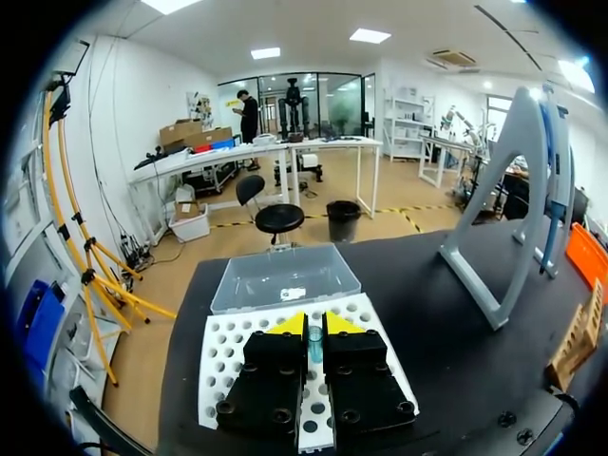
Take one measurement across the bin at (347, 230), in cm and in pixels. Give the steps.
Real span ≈ 20.6 cm
Opposite edges: (329, 221), (356, 221)
Span in the image = 356 - 329 = 27 px
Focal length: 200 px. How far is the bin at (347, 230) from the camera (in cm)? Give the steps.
Depth = focal length * real span / span in the image = 200 * 20.6 / 27 = 152.6 cm
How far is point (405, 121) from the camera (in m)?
3.57
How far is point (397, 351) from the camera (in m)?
0.17
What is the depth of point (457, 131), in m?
2.52
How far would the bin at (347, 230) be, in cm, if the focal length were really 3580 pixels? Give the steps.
Depth = focal length * real span / span in the image = 3580 * 20.6 / 27 = 2731.4 cm
